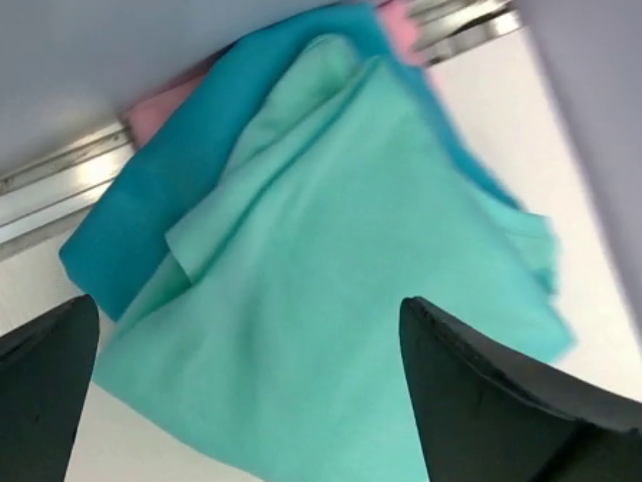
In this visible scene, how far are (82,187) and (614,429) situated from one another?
298mm

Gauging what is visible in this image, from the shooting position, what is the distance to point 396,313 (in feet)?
0.982

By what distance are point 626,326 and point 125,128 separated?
0.389 metres

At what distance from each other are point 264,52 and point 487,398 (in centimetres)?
19.8

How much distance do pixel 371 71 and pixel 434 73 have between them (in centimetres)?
14.9

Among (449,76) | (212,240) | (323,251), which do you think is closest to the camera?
(212,240)

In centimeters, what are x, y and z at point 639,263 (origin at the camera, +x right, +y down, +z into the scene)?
(23.8, 1.7, 44.2)

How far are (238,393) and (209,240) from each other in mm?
90

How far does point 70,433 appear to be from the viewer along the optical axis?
0.406ft

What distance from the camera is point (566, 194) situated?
0.423m

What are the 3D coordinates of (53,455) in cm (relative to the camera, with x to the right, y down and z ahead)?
(-5.6, 4.5, 11.3)

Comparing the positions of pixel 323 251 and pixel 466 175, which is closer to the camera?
pixel 323 251

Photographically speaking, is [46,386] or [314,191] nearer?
[46,386]

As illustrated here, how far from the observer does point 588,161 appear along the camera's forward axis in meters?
0.424

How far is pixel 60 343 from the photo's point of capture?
0.117m

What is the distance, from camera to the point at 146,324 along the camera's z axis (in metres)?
0.260

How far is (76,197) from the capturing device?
12.06 inches

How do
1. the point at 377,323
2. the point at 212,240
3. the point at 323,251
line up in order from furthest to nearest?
1. the point at 377,323
2. the point at 323,251
3. the point at 212,240

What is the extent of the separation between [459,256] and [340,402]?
0.100m

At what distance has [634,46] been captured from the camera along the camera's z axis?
0.370 m

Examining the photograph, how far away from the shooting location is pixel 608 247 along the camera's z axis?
0.441 meters

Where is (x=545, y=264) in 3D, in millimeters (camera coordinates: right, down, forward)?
(134, 14, 350)

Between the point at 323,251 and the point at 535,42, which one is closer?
the point at 323,251
